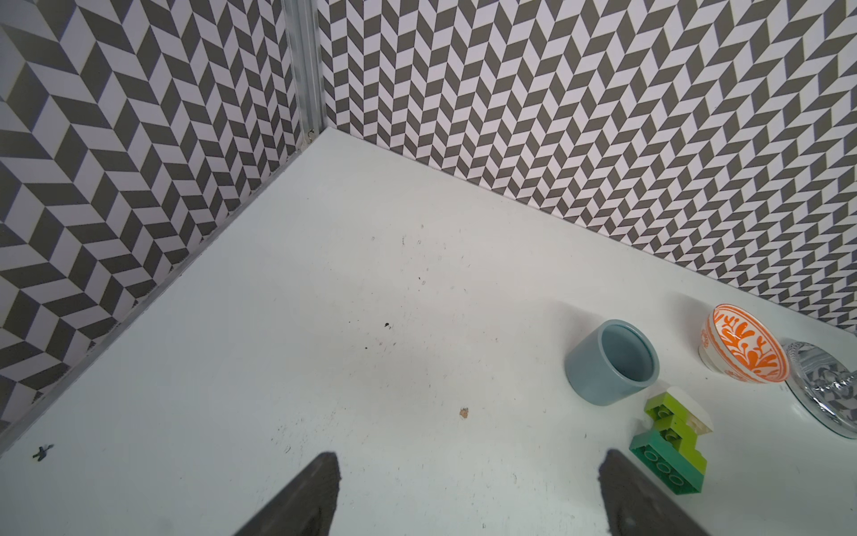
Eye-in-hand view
lateral correction for the white brick near (699, 410): right by 30cm
TCP to the white brick near (699, 410) along tool axis: 20cm
